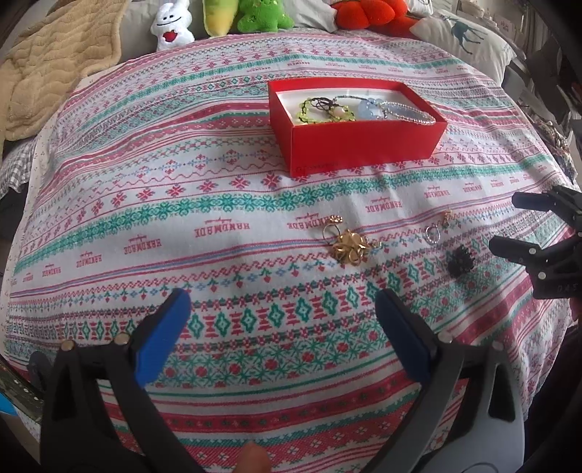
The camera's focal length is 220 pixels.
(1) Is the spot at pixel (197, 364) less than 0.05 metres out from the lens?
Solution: No
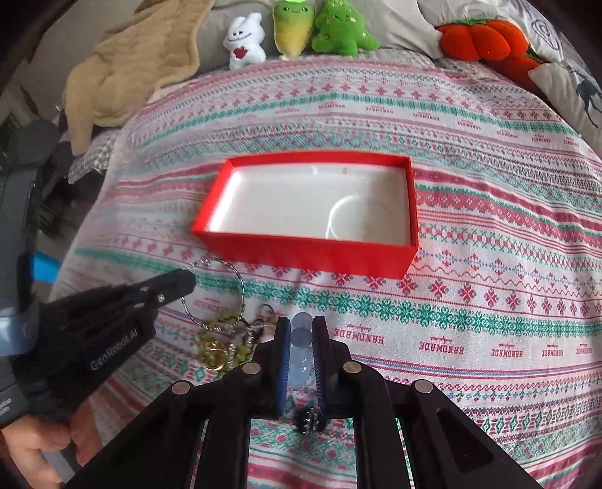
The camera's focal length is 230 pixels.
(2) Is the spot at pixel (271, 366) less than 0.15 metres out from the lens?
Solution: Yes
